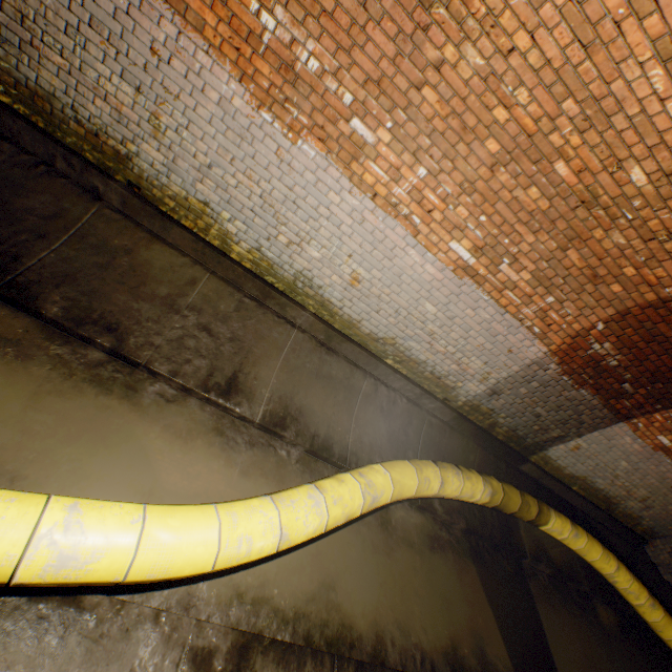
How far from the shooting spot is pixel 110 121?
3.23 m

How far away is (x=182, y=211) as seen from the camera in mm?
3734

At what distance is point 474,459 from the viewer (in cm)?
558

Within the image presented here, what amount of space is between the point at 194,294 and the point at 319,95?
93.7 inches

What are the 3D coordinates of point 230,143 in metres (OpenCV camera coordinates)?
(-1.02, -1.87, 3.25)

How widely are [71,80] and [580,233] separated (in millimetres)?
5004

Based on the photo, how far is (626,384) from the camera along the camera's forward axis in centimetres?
473

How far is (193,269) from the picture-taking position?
389 centimetres

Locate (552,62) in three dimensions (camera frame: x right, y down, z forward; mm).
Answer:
(1536, -1938, 2381)

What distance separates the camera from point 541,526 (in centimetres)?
539

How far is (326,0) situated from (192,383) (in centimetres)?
339

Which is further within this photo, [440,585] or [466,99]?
[440,585]

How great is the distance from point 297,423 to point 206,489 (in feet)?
4.01

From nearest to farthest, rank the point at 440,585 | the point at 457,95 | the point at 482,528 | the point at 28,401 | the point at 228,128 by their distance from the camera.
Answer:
1. the point at 28,401
2. the point at 457,95
3. the point at 228,128
4. the point at 440,585
5. the point at 482,528

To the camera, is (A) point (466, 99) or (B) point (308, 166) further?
(B) point (308, 166)

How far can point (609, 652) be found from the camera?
5.43 m

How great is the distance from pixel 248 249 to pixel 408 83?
2282 millimetres

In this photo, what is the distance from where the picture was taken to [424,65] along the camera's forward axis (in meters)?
2.65

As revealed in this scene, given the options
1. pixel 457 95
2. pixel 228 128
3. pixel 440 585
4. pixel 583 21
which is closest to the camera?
pixel 583 21

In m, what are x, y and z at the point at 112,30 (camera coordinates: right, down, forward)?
(-1.85, -2.54, 2.79)

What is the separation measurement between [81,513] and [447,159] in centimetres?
379

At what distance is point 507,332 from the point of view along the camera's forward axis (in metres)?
4.37
